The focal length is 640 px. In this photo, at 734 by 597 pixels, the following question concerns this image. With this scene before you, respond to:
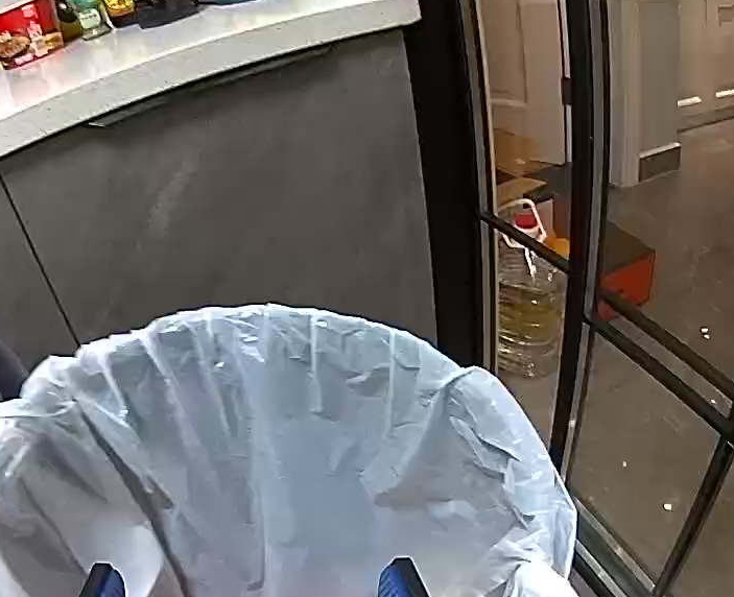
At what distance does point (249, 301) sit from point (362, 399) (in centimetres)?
57.1

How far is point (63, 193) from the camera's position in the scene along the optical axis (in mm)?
661

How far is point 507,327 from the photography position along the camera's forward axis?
1.139 m

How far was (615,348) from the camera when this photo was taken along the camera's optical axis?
76.7 cm

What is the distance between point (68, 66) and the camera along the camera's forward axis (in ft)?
2.430

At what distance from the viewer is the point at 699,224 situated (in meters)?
0.593

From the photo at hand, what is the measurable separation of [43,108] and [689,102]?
0.634 meters

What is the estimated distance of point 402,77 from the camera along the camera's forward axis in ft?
2.674

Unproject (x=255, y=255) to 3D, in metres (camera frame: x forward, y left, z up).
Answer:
(0.825, 0.141, 0.057)

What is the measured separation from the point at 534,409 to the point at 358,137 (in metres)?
0.588

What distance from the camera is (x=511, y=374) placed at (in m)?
1.176

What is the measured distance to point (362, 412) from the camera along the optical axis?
30.7 cm

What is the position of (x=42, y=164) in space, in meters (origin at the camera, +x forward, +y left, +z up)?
(0.634, 0.342, 0.159)

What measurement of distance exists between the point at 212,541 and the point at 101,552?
69 mm

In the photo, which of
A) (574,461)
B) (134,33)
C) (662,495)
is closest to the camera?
(662,495)

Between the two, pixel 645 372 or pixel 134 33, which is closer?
pixel 645 372

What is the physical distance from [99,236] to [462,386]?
0.582 m

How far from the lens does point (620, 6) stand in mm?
548

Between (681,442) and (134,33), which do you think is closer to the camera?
(681,442)

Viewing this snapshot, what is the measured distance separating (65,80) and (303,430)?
0.553m

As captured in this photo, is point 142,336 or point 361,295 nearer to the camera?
point 142,336

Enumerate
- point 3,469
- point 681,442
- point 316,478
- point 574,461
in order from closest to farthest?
point 3,469 → point 316,478 → point 681,442 → point 574,461

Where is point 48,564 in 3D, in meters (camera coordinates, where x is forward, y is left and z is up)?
(0.270, 0.154, -0.127)
